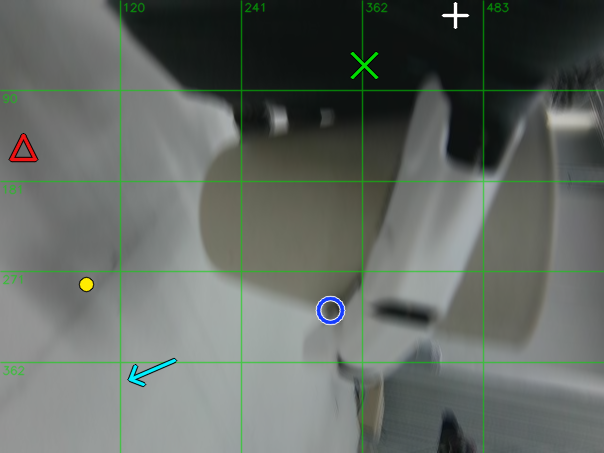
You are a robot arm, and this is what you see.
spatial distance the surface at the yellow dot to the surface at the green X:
18.3 cm
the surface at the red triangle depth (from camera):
17.1 cm
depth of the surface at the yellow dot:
20.9 cm
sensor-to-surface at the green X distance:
7.9 cm
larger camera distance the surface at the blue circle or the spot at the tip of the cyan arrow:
The spot at the tip of the cyan arrow
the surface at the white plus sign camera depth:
5.8 cm
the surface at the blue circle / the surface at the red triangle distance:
13.8 cm
